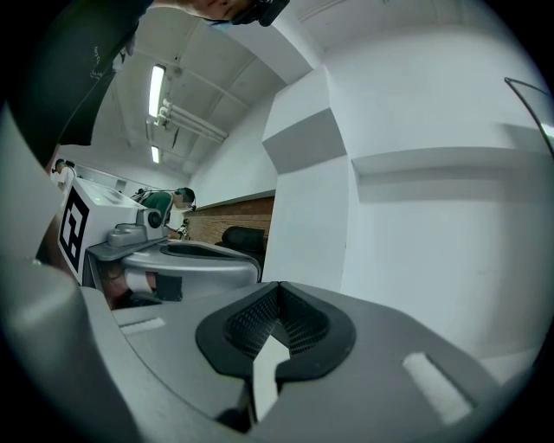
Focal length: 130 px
what's the gap in depth from the spot at <344, 168> to the spot at <192, 219> Answer: 2.603 m
Distance from camera: which is greater, the spot at <338, 135> or the spot at <260, 168>? Answer: the spot at <260, 168>
What's the distance between the spot at <192, 219> and the spot at <187, 217>? Answer: 0.959 m
Which of these is closer to the viewer: the spot at <259, 207> or the spot at <184, 160>? Answer: the spot at <259, 207>
Is the separation between the spot at <187, 217> and the camera under 7 m? Answer: yes
Compute the norm of the vector from the spot at <260, 168> to the spot at <344, 168>. Answer: 0.720 m
The spot at <259, 207> to the spot at <338, 135>, how far? Answer: 0.836 m
